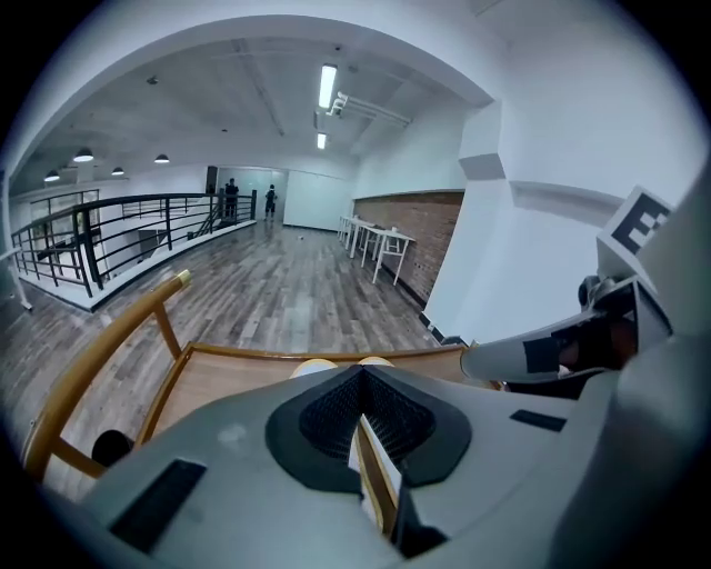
Q1. Distance of the spot at (380,143) from the lens?
A1. 3.46 metres

Q2. Looking at this photo, would you say the spot at (372,246) is nearer to the camera than the spot at (456,259)?
A2. no

Q3. Roughly how far is the spot at (380,143) from the spot at (404,273) in the actual scene?
A3. 3.47 metres

Q4. What's the range from the camera to the spot at (404,273)?
A4. 2.53 metres

